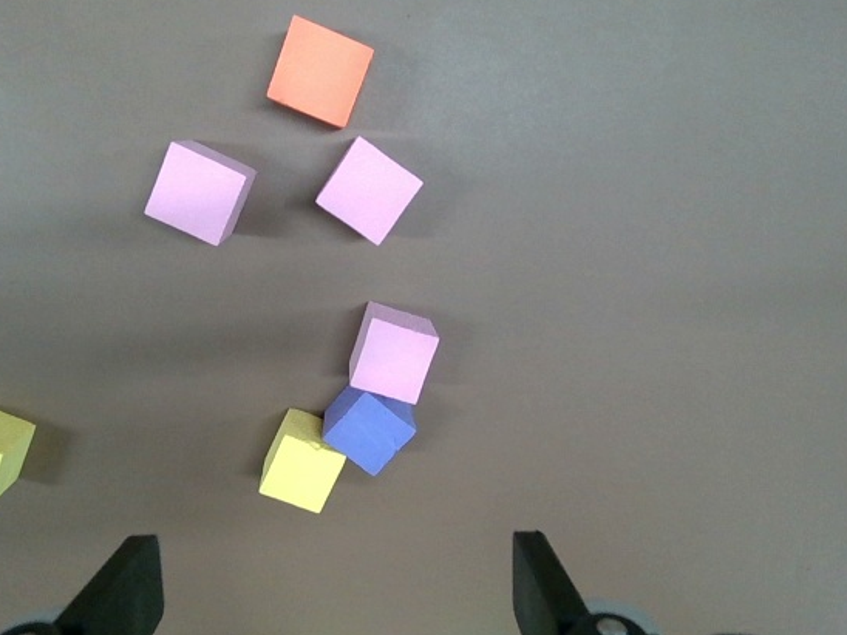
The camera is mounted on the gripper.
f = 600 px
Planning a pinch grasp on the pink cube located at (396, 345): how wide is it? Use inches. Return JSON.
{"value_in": 2.4}
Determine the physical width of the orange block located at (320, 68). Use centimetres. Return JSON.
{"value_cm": 6.0}
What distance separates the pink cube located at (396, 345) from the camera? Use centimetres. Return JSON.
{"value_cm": 49.3}
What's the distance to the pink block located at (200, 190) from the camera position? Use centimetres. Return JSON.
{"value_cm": 44.6}
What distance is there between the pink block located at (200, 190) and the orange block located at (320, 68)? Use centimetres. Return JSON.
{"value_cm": 12.6}
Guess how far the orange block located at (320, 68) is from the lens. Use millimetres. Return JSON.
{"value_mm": 430}
